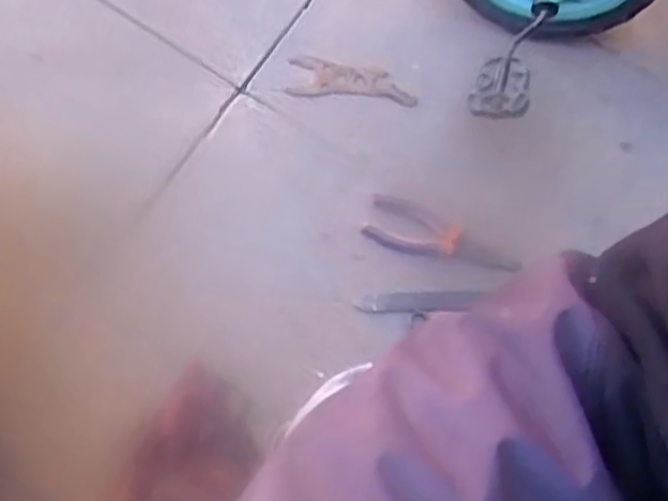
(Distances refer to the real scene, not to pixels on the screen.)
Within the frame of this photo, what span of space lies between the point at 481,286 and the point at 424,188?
0.404 ft

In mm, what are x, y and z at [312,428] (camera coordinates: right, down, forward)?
(-8, 66, 282)

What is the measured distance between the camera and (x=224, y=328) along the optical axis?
82.3cm

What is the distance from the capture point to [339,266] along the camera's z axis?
2.769 feet

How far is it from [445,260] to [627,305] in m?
0.56

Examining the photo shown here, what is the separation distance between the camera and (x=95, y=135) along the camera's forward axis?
0.86 m

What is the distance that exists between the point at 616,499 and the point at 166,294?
630 mm

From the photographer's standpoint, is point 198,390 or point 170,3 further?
point 170,3

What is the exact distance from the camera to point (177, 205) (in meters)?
0.85

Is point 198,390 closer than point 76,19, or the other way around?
point 198,390

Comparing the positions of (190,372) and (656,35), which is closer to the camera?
(190,372)

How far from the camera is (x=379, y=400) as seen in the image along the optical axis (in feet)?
0.90

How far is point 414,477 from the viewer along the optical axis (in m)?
0.25

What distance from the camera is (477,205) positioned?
830 millimetres

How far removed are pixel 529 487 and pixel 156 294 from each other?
626 millimetres

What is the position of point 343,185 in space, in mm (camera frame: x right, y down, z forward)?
(10, -73, 859)

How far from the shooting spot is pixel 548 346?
27.8 cm

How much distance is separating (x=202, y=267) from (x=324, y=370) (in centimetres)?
17.7

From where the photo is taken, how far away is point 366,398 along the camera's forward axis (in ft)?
0.92

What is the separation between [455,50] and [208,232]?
351 millimetres

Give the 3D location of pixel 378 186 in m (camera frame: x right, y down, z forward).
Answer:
(0.049, -0.071, 0.852)
